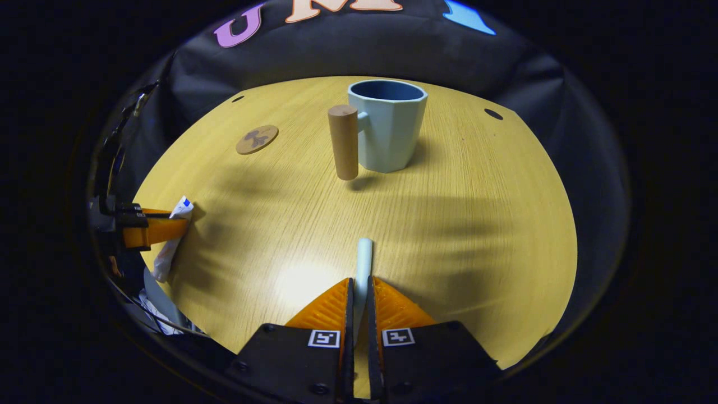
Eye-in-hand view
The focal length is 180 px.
how far away is the cup from the camera in this shot
In inches, please. A rough figure will do. Answer: 6 inches.
How far is the point at (x=446, y=124) from where the picture was taken in inches? A rough figure will do. Answer: 10 inches.
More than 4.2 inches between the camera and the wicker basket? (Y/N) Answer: I can't answer that: there isn't a wicker basket in the photo.
